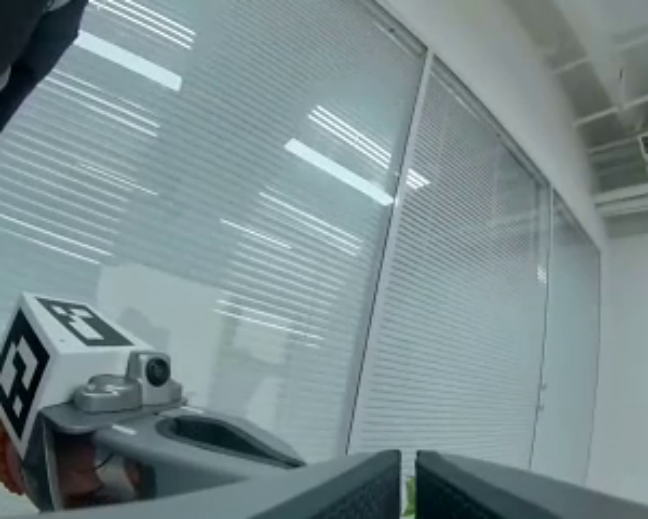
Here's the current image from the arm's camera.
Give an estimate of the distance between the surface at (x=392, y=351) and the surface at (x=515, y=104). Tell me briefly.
It's about 1.59 meters.
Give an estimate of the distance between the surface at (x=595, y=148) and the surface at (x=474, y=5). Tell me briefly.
It's about 1.84 meters.
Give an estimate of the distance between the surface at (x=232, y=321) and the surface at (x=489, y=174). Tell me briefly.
It's about 1.23 meters.
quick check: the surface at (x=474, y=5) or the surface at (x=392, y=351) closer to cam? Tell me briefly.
It's the surface at (x=392, y=351).
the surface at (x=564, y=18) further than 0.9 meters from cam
Yes
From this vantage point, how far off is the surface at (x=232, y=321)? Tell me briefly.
It's about 0.71 meters away.
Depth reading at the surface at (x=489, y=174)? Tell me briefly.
1.33 meters or so.
